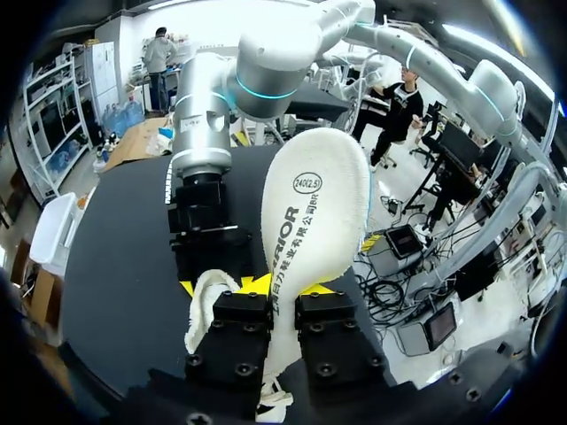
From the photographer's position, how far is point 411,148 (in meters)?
2.829

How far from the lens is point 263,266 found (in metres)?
0.319

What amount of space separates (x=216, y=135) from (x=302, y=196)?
21.2 centimetres

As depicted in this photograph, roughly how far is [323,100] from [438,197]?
1446 millimetres

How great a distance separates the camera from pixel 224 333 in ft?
0.200

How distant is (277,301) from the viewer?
89mm

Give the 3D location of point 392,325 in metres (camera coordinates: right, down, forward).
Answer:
(0.621, 0.677, 0.791)

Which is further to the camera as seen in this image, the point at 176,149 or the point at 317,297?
the point at 176,149

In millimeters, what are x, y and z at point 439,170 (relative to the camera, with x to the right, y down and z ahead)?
(1535, -376, 1363)

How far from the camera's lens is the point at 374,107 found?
174.6 centimetres

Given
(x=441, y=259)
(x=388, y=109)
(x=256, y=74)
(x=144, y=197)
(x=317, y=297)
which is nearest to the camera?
(x=317, y=297)

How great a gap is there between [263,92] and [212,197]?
0.167 m

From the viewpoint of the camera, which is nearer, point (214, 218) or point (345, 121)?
point (214, 218)

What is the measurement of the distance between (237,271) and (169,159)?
437mm

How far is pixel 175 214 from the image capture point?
0.204 m

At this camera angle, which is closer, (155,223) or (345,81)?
(155,223)

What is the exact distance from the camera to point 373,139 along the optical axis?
2577 millimetres

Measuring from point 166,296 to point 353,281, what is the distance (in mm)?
341

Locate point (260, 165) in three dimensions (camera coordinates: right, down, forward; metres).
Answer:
(-0.068, -0.121, 0.512)

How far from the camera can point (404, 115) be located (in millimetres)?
1427

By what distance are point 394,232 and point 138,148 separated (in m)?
1.667

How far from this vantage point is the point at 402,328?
0.724 meters

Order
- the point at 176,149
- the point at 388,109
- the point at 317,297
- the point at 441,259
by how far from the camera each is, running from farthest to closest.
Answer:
1. the point at 388,109
2. the point at 441,259
3. the point at 176,149
4. the point at 317,297
